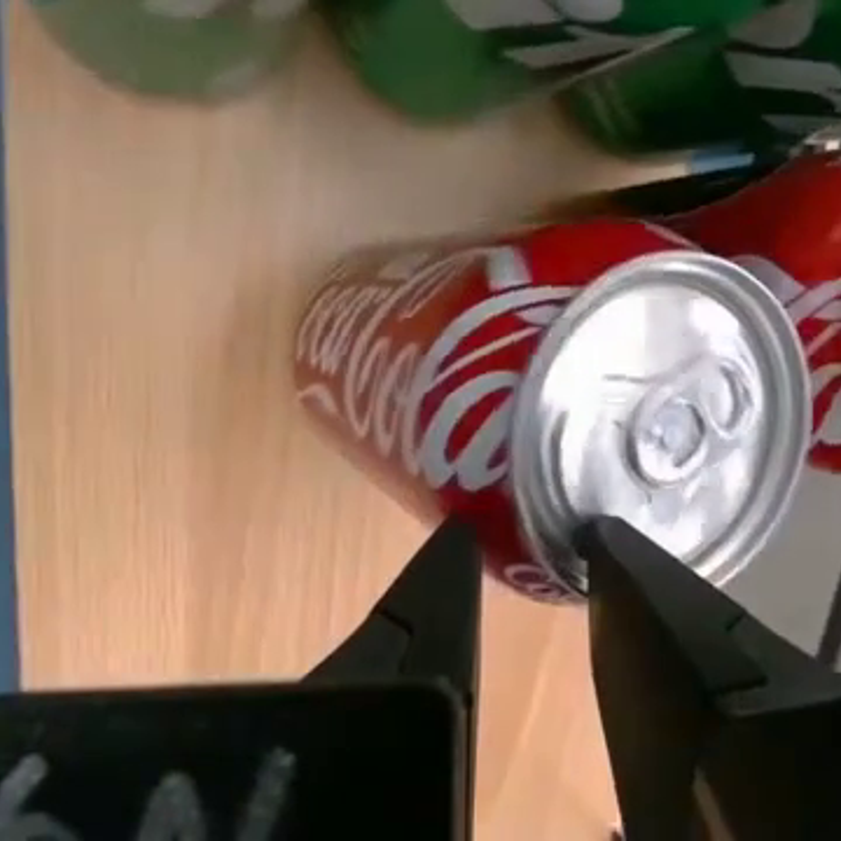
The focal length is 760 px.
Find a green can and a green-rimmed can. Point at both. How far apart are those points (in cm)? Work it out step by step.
Green can: at (174, 47), depth ≈ 17.8 cm
Green-rimmed can: at (449, 57), depth ≈ 15.7 cm
Offset across the image ≈ 6.7 cm
Depth offset = 17.8 - 15.7 = 2.1 cm
Straight-line distance = √(offset across the image² + depth offset²) = √(6.7² + 2.1²) = 7.0 cm
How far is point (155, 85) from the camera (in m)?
0.18
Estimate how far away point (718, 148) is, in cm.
19.5
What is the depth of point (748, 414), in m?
0.12
